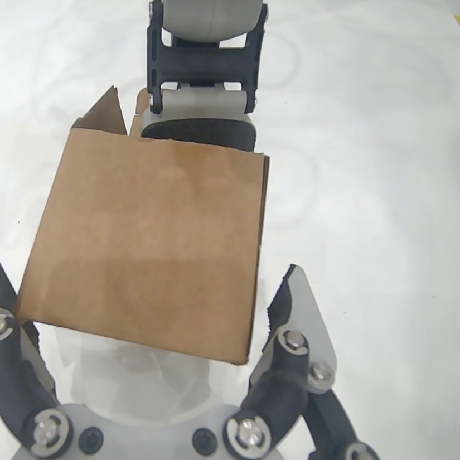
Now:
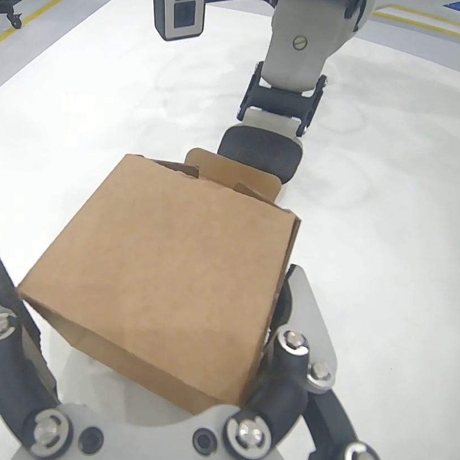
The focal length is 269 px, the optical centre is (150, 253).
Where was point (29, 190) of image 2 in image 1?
out of view
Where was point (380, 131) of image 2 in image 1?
[306, 35]
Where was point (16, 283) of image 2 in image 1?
out of view
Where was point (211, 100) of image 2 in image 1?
[108, 48]
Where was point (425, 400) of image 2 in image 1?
[382, 333]
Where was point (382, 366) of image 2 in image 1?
[336, 312]
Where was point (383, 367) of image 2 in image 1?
[337, 313]
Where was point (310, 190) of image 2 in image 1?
hidden
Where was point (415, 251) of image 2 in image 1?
[357, 175]
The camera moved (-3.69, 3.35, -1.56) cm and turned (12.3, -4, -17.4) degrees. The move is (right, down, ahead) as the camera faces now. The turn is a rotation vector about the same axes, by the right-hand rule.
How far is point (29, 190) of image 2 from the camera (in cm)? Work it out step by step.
Same point in image 1: out of view, so can't triangulate
Estimated depth ≈ 22.2 cm
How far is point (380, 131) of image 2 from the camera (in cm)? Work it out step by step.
Same point in image 1: (306, 35)
Lens distortion: too large to triangulate
Estimated depth ≈ 26.3 cm
